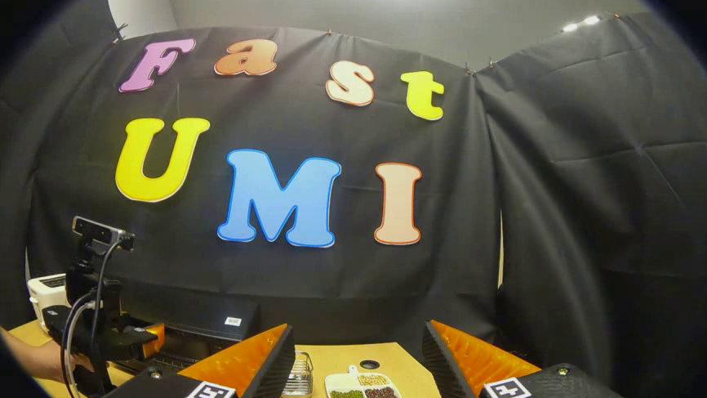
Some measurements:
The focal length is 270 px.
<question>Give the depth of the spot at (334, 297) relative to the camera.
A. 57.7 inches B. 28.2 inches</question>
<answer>B</answer>
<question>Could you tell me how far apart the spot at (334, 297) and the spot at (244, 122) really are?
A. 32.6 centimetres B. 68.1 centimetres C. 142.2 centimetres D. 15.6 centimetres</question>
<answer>B</answer>
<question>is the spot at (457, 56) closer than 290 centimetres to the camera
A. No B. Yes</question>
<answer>B</answer>
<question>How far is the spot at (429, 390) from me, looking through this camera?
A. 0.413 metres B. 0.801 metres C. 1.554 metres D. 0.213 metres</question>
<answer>A</answer>
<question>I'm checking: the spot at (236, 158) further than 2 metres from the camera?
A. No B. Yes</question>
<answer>A</answer>
